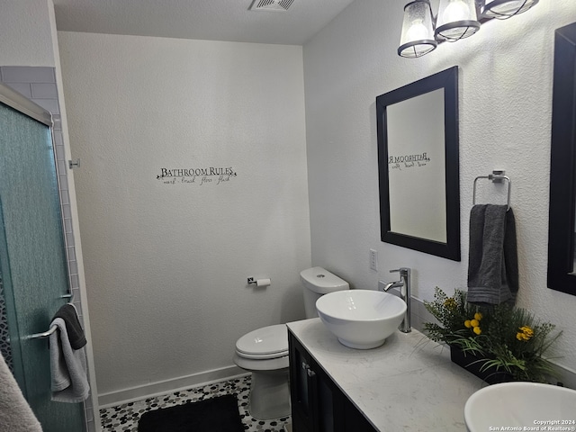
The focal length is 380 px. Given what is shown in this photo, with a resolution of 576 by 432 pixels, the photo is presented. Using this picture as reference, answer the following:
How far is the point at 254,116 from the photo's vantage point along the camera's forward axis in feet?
8.90

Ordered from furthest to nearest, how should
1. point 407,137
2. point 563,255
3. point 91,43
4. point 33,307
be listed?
point 91,43, point 407,137, point 33,307, point 563,255

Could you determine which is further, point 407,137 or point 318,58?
point 318,58

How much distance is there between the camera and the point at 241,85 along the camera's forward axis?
2662 mm

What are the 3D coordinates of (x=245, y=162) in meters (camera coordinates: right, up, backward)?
(-0.30, 0.38, -2.72)

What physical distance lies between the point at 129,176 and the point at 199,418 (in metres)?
1.58

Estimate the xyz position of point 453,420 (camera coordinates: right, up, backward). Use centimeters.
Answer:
(48, -60, -112)

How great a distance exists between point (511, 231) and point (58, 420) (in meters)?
1.85

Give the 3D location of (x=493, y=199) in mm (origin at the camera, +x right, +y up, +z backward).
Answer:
(722, 58, -1348)

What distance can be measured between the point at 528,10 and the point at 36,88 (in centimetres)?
207

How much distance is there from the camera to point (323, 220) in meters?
2.68

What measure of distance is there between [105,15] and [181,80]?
55 cm

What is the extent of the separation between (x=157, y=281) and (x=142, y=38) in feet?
5.19

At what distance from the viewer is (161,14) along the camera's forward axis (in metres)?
2.14

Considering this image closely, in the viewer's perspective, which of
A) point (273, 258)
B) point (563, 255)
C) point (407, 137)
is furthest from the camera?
point (273, 258)

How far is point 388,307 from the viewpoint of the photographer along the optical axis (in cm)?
173

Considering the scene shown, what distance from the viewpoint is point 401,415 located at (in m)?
1.16

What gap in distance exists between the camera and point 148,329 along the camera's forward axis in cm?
262

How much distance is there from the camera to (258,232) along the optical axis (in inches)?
110

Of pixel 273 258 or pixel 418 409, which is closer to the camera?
pixel 418 409

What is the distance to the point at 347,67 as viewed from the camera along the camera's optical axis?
2.19 m

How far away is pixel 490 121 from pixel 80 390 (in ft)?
5.90

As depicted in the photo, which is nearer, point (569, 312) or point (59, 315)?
point (569, 312)
